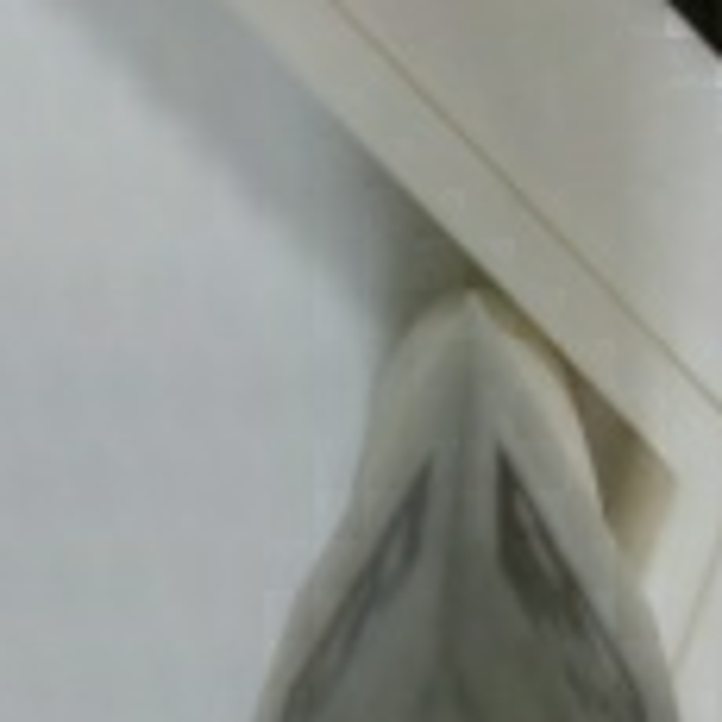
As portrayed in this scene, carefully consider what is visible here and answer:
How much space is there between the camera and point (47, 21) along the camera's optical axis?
0.148 meters

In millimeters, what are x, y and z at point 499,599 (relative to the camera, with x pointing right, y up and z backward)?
(9, -9, -68)

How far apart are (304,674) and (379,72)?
45 mm

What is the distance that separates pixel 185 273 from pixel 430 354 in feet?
0.135

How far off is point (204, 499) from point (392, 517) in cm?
6.6

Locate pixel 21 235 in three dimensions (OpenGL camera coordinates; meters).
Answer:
(-0.049, 0.010, -0.151)

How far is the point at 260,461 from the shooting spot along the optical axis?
0.496ft

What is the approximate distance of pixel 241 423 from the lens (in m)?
0.151

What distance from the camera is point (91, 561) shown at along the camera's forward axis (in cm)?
15.5

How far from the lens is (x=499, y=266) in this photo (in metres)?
0.120

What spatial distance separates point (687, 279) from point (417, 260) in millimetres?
42

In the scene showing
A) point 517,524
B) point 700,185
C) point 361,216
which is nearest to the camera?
point 517,524

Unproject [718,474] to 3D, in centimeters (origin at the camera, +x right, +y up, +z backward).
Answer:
(4.4, -0.8, -11.9)

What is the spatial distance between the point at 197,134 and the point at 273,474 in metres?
0.030

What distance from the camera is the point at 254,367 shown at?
150 mm

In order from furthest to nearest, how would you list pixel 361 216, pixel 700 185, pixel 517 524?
pixel 361 216 → pixel 700 185 → pixel 517 524

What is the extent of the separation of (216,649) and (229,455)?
0.017 m

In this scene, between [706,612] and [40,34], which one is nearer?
[706,612]

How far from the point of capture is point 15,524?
0.512ft

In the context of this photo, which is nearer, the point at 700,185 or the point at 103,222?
the point at 700,185

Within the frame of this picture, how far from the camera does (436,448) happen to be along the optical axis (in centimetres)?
9.3

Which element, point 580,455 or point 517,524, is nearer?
point 517,524

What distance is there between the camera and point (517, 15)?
11.6cm
